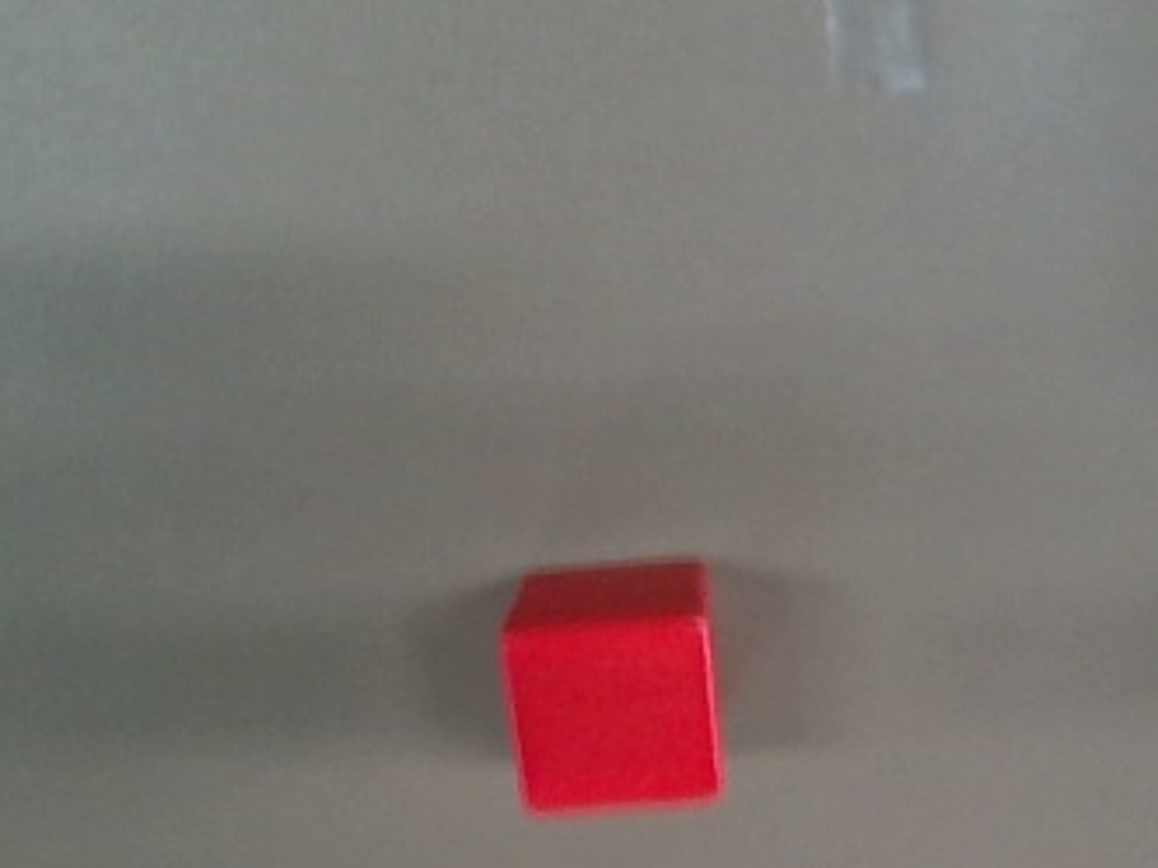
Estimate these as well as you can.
- Does a 8 cm opening suffice to grasp the block located at 610,642 across its width? Yes or no?
- yes
- Checking: how far is the block located at 610,642 from my camera right now (centimetres)? Round it.
- 32 cm
